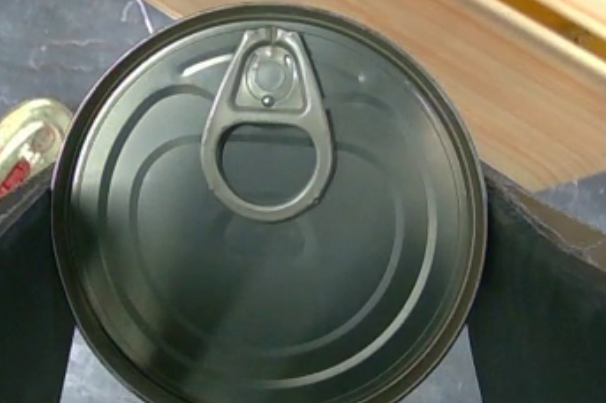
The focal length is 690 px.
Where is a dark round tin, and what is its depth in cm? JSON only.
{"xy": [271, 190], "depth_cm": 11.5}
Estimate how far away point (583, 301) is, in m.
0.083
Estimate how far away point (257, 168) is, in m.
0.116
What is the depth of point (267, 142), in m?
0.116
